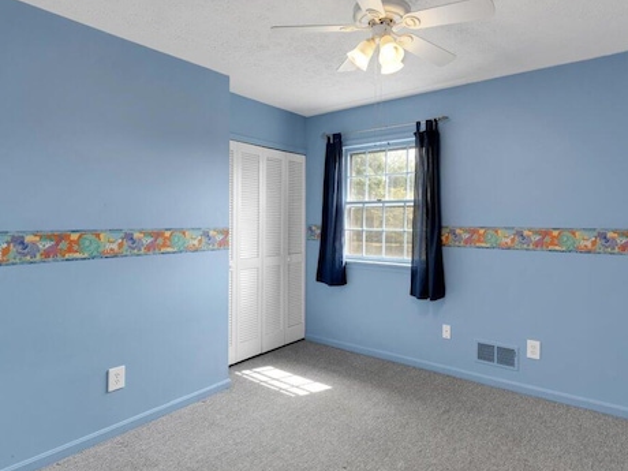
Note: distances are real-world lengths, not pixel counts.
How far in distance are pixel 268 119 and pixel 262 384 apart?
92.9 inches

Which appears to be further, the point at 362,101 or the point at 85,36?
the point at 362,101

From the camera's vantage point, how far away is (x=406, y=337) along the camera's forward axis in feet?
11.9

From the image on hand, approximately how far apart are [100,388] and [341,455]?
1459 millimetres

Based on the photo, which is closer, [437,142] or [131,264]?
[131,264]

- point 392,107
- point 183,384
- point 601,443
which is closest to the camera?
point 601,443

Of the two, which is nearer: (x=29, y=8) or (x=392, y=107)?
(x=29, y=8)

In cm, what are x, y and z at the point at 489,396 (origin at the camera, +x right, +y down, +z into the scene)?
(130, 119, 290)

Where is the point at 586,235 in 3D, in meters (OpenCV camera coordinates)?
(1.88, 0.00, 2.61)

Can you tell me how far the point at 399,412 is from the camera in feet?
8.96

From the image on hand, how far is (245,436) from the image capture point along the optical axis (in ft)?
8.33

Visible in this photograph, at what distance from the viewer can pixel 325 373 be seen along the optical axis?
137 inches

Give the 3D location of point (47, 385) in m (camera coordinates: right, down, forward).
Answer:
(-1.40, 0.79, 2.36)

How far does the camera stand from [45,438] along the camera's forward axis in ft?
7.73

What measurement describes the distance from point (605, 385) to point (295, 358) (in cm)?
249

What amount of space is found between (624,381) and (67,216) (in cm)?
356

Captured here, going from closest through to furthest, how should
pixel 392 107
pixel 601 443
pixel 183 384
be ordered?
pixel 601 443, pixel 183 384, pixel 392 107

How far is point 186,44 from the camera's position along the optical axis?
2.67m

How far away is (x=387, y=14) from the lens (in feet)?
5.91

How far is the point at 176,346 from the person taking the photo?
2950 mm

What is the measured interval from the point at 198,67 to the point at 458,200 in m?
2.22

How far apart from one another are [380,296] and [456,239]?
0.95 m

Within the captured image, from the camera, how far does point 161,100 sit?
281 cm
